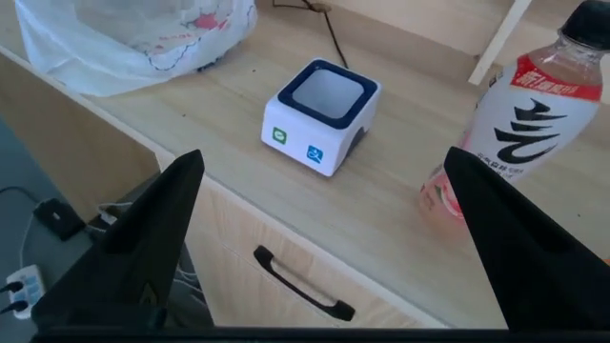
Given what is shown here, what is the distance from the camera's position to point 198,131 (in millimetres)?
371

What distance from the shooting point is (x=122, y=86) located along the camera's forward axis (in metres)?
0.392

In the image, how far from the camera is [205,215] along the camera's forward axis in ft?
1.318

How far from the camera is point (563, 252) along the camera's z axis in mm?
74

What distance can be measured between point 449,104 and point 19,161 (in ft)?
5.906

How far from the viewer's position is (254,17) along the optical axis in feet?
1.531

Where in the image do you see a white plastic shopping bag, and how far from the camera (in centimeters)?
(133, 34), 49.4 centimeters

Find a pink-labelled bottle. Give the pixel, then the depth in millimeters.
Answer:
[519,124], 193 millimeters

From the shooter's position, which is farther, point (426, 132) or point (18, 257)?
point (18, 257)

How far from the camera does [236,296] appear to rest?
0.615 meters

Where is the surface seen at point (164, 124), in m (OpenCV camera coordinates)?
(-0.169, -0.057, 0.377)

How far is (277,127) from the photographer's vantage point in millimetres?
330

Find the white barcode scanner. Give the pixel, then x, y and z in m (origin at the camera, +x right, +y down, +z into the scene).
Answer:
(320, 116), at (0.018, -0.055, 0.314)

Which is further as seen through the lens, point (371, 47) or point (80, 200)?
point (80, 200)

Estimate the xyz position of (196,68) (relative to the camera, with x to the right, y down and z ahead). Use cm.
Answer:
(-14.8, -14.4, 43.1)

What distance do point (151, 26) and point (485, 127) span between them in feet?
1.747

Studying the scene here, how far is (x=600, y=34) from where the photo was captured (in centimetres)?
15.8

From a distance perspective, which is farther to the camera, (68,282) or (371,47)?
(371,47)

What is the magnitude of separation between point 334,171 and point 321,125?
0.166ft

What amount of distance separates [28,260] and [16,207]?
11.01 inches
